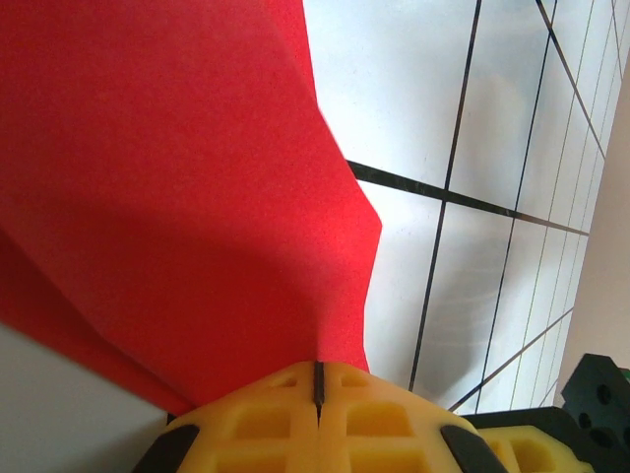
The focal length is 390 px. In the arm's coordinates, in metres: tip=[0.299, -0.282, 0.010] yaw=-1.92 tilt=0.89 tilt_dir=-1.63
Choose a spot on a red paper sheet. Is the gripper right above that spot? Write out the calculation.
Red paper sheet: pixel (180, 191)
Spot straight below the gripper: (305, 374)
Error right in the picture ≈ -0.030 m
Error up in the picture ≈ 0.048 m
Picture right, in the arm's axes = (cos(yaw), sin(yaw)) = (cos(-1.92), sin(-1.92)) = (-0.342, -0.940)
Picture up, in the arm's axes = (-sin(yaw), cos(yaw)) = (0.940, -0.342)
Move = error right × picture right + error up × picture up = -0.030 × (-0.342, -0.940) + 0.048 × (0.940, -0.342) = (0.055, 0.012) m
Target = tip + move = (0.299, -0.282) + (0.055, 0.012) = (0.354, -0.270) m
Distance to move = √(0.055² + 0.012²) = 0.056 m
Lined up (within 0.02 m)? 0.056 ≥ 0.02, so no
